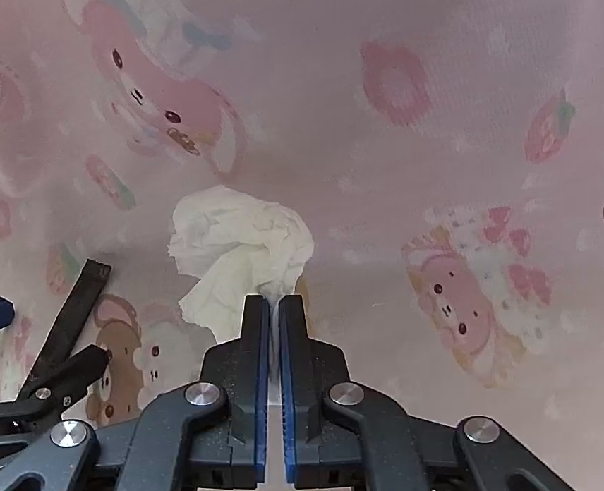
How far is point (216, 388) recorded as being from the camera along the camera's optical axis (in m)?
0.082

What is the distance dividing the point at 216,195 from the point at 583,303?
6.57 inches

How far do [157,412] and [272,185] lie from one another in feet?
0.345

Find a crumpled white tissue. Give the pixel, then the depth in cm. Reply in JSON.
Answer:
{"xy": [240, 250], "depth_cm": 13.0}

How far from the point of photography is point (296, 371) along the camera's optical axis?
0.090m

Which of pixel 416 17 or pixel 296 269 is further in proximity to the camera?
pixel 296 269

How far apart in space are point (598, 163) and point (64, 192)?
0.854ft

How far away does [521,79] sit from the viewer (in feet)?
0.361

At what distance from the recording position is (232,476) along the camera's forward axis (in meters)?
0.070

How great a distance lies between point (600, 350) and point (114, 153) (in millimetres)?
237

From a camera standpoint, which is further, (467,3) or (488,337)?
(488,337)

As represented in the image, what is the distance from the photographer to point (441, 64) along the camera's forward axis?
0.351ft

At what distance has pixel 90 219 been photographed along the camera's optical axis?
0.720 ft

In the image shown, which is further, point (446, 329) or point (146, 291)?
point (146, 291)

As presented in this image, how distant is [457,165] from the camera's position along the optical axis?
0.140 meters

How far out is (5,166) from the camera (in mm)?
198

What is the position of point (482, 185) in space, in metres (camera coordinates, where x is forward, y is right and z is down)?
(0.148, 0.066, -0.021)

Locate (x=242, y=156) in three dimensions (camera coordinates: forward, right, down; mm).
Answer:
(154, -22, -32)
